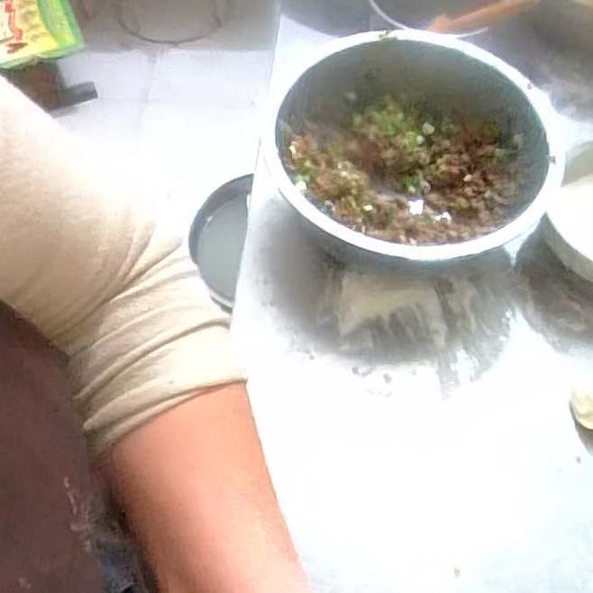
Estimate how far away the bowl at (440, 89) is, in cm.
54.2
